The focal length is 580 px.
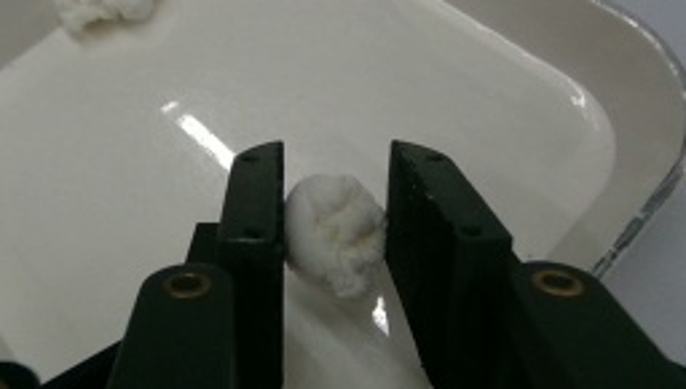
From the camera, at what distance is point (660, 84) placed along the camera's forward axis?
4.68 inches

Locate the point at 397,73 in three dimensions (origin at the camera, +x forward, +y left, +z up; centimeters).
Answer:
(14.1, -1.3, 2.9)

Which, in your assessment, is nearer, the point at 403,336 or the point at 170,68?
the point at 403,336

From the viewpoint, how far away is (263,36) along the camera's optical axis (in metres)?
0.149

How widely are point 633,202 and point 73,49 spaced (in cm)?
13.9

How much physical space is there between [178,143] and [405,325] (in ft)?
0.219

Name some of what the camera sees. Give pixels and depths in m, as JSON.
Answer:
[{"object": "tray", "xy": [577, 20], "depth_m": 0.129}]

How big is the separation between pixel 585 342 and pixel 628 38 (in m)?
0.084

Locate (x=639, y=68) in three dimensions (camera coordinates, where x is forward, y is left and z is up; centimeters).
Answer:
(12.3, -6.0, 2.6)

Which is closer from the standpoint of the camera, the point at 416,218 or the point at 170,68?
the point at 416,218

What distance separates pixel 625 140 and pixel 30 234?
13.1 cm

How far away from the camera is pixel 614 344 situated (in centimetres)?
6.2

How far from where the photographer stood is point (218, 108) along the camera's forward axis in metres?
0.140

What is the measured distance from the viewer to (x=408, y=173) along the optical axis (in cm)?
9.1

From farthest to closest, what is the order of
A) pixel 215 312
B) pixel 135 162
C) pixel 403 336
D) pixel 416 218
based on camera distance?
pixel 135 162 > pixel 403 336 > pixel 416 218 > pixel 215 312

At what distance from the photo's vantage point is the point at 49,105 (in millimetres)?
143

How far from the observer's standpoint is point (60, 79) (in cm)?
14.7

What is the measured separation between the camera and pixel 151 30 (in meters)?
0.152
